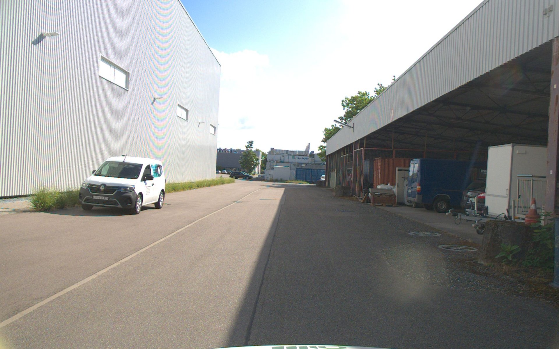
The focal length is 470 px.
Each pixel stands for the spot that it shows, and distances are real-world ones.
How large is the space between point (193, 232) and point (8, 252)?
4.72 m

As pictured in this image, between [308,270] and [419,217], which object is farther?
[419,217]

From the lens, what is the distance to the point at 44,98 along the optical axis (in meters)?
18.3

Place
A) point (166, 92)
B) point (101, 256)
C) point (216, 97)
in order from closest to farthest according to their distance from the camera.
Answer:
point (101, 256)
point (166, 92)
point (216, 97)

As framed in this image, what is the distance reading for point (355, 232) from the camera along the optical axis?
1255 centimetres

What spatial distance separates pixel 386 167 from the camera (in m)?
28.3

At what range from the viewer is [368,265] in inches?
319

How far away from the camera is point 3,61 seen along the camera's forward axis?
1564 centimetres

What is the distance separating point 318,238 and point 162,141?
86.5ft

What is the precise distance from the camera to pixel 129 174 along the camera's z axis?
16977 mm

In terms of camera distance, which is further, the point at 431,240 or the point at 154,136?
the point at 154,136

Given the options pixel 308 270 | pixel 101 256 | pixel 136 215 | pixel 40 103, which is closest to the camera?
pixel 308 270

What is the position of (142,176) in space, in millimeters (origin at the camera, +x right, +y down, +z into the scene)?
(-4769, 164, 15833)

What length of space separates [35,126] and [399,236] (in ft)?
46.0

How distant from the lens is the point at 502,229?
26.3ft

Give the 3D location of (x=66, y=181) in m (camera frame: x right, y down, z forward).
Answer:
(-9.49, 0.42, 20.48)

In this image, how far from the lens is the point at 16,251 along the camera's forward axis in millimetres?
8278

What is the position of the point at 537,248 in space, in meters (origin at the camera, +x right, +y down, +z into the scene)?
(4.19, 1.22, 7.78)

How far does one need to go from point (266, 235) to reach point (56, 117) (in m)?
12.2

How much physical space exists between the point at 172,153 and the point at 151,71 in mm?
8362

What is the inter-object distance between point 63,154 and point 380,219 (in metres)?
13.5

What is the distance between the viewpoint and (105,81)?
24105mm

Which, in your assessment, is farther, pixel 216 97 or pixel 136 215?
pixel 216 97
